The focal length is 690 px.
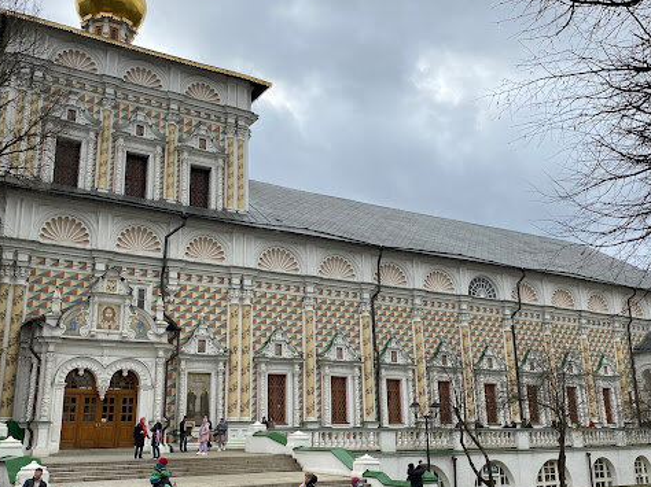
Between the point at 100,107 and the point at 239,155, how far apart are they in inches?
201

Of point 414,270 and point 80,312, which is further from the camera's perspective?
point 414,270

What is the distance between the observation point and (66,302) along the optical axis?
20.7m

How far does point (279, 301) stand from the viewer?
24.8 meters

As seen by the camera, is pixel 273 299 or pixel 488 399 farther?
pixel 488 399

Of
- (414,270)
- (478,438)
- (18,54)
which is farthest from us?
(414,270)

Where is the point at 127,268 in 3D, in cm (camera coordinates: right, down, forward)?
(-626, 78, 2201)

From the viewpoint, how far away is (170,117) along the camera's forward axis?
2483 centimetres

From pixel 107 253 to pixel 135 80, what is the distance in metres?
6.71

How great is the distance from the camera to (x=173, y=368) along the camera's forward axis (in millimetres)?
21723

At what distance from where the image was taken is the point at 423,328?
28.0 m

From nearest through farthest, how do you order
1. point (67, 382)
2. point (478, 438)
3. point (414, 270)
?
point (67, 382), point (478, 438), point (414, 270)

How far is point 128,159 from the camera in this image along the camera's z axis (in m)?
24.1

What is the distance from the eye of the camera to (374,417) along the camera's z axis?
83.0 ft

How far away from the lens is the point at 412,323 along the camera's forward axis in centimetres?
2773

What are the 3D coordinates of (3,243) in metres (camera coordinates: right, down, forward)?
(-9.22, 0.00, 20.01)

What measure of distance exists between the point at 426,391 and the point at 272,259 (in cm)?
812

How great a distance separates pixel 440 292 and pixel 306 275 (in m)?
6.43

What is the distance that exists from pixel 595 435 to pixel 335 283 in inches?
471

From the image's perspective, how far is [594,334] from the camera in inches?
1322

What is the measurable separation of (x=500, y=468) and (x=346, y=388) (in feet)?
20.1

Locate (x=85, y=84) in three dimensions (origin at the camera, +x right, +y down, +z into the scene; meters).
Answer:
(-8.07, -5.37, 23.48)
